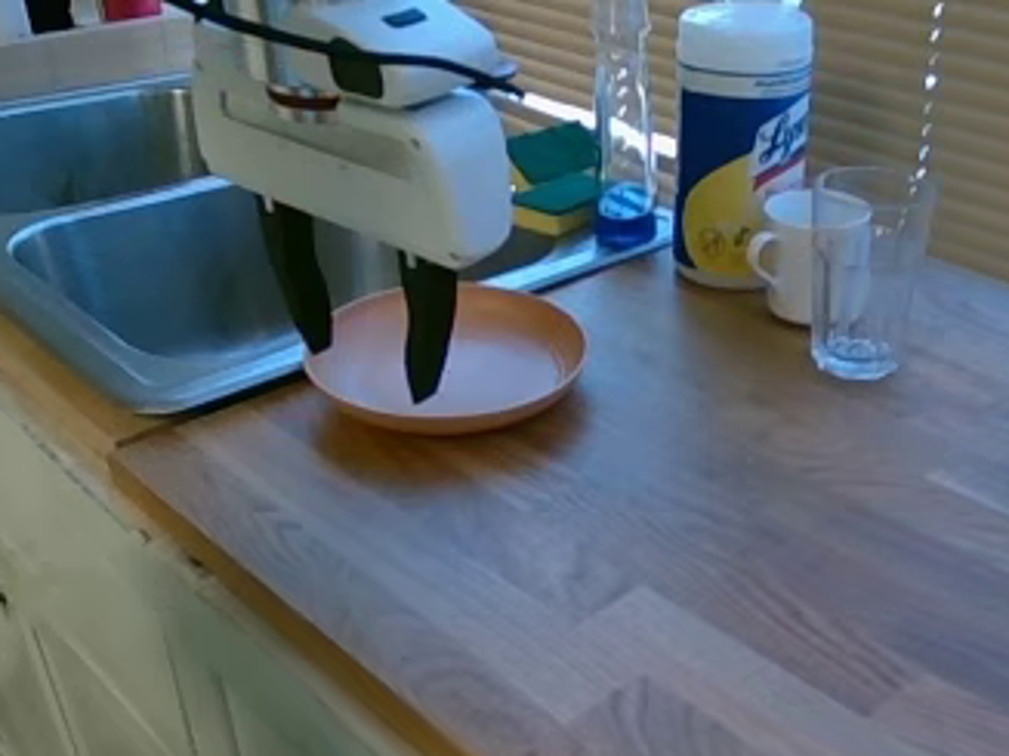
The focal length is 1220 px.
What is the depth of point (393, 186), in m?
0.576
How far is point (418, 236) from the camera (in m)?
0.582
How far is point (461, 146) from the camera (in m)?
0.544
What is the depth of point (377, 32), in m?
0.530
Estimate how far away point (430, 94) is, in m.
0.529
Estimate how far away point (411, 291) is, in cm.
61.7
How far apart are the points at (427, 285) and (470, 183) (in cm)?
7.4
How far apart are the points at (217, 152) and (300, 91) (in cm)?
10.9
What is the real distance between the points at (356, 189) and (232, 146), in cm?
9.5
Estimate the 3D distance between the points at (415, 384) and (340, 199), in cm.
10.5
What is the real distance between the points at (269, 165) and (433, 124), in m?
0.138
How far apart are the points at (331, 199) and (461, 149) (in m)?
0.100
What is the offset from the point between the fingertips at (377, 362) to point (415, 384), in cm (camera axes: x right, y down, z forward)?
2.7, 1.4, -3.2
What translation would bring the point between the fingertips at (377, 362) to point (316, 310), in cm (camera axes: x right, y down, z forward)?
-3.6, -3.0, 0.3
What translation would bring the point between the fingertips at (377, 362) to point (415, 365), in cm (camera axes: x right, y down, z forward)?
2.9, 0.5, -4.0
